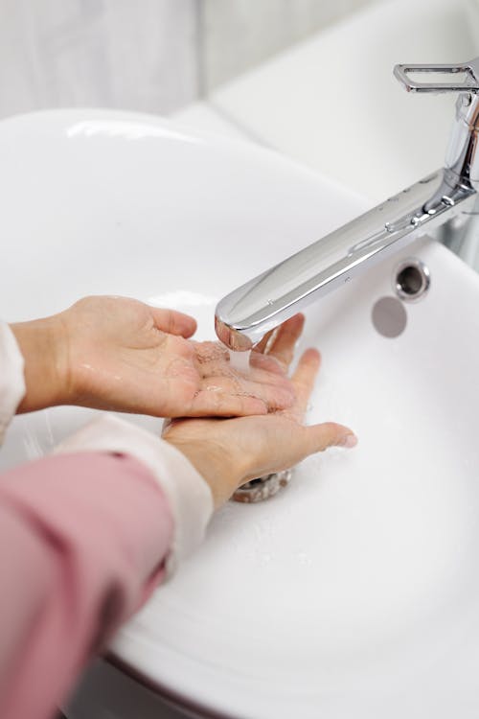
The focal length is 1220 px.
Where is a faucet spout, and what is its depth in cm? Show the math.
Pixel: (334, 260)
Edges: (217, 333), (470, 187)
Apparent size = sqrt((470 - 217)^2 + (333 - 187)^2) = 292 px
Real size ≈ 17.6 cm
Depth = focal length * real size / apparent size = 1220 * 17.6 / 292 = 73.5 cm
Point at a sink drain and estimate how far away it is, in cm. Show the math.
Pixel: (262, 487)
Edges: (233, 499), (291, 474)
Apparent size = sqrt((291 - 233)^2 + (499 - 474)^2) = 63 px
Real size ≈ 4.0 cm
Depth = focal length * real size / apparent size = 1220 * 4.0 / 63 = 77.5 cm
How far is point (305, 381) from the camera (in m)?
0.797
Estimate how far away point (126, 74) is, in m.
1.001
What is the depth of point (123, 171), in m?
0.820
